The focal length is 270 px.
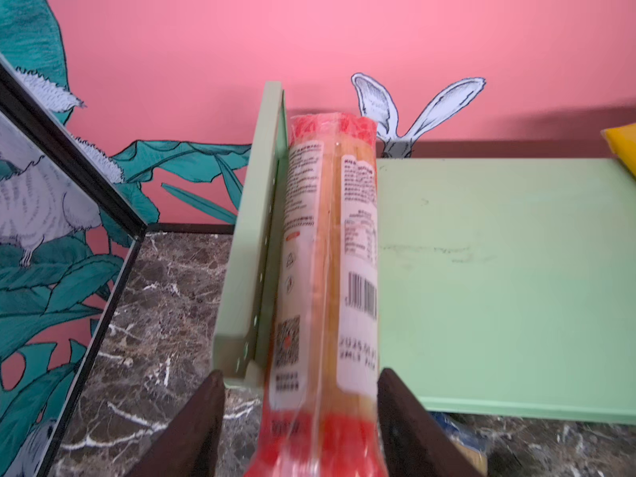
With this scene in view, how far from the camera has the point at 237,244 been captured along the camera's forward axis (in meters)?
0.127

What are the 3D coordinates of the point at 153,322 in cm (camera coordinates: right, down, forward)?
(-29.6, 14.1, 46.4)

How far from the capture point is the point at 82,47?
0.300m

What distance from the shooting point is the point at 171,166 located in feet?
1.485

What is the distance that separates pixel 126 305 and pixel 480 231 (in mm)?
564

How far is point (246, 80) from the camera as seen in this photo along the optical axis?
1.109ft

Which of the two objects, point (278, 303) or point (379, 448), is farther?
point (278, 303)

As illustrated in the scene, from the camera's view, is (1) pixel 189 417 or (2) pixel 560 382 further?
(2) pixel 560 382

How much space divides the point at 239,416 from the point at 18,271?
0.378 metres

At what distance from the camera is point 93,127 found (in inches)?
15.31

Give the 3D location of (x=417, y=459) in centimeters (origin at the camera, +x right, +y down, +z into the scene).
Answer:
(2.5, 5.2, 7.0)

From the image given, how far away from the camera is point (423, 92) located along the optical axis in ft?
1.164

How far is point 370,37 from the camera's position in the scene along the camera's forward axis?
30.3 cm

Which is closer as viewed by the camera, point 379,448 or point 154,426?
point 379,448

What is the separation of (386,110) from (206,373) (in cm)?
46.4

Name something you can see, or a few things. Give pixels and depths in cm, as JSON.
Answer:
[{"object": "red-ended pasta packet", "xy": [322, 247], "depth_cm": 17.4}]

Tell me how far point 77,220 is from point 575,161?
700 millimetres

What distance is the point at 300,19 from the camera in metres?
0.286
